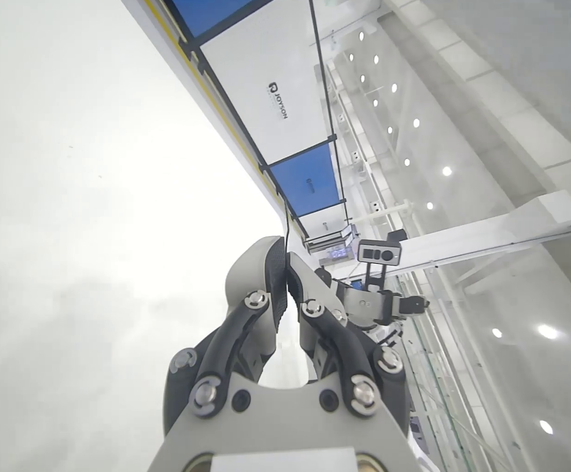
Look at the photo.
camera-nearest of the spot at pixel (217, 249) and the spot at pixel (449, 343)	the spot at pixel (217, 249)
camera-nearest of the spot at pixel (500, 293) and the spot at pixel (368, 31)	the spot at pixel (500, 293)
camera-nearest of the spot at pixel (464, 79) and the spot at pixel (367, 25)	the spot at pixel (464, 79)
lens-to-spot at pixel (511, 403) distance	2.97 m
